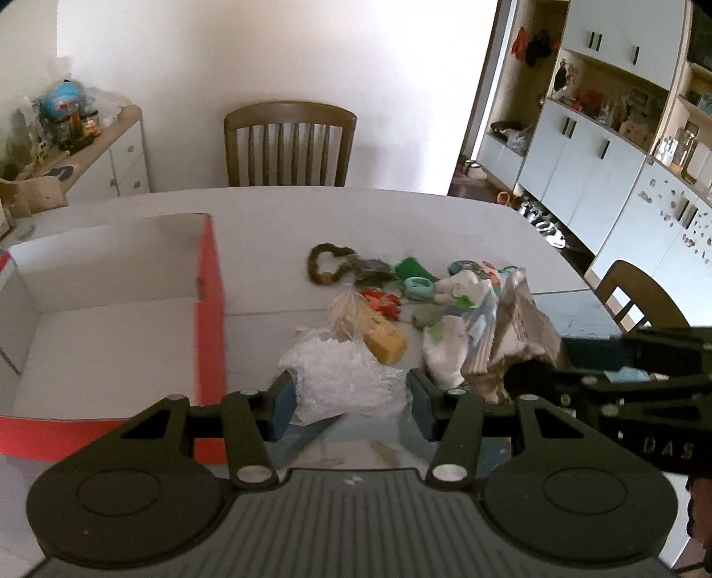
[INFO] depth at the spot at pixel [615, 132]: 1.417 m
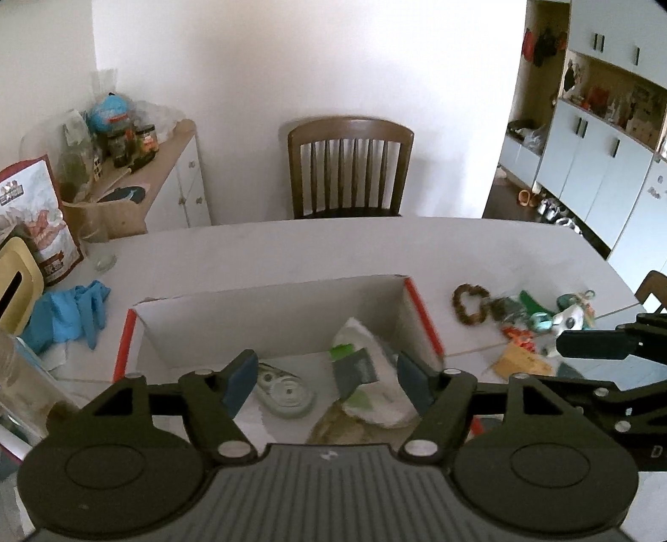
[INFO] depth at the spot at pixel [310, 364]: 0.345 m
